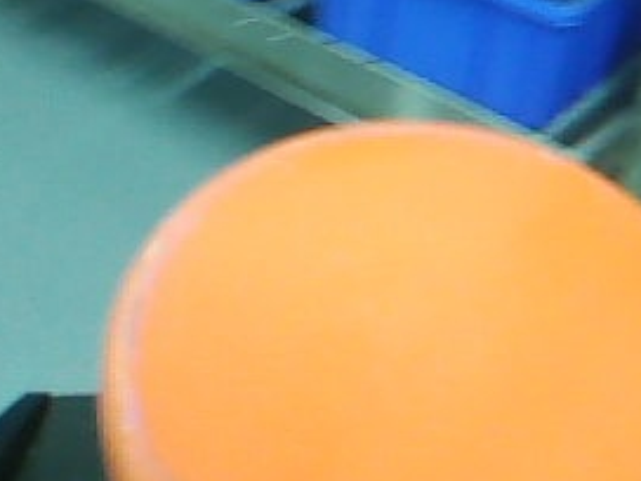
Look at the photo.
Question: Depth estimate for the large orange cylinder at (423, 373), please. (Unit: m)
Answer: 0.091 m

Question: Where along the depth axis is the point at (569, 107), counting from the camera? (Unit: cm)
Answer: 131.6 cm

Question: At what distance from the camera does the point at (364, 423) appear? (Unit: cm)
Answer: 8.8 cm

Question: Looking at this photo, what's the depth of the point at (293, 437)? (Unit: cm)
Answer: 8.7 cm

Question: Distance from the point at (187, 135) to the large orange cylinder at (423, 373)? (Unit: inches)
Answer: 71.0 in

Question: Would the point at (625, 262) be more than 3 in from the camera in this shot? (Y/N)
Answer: Y

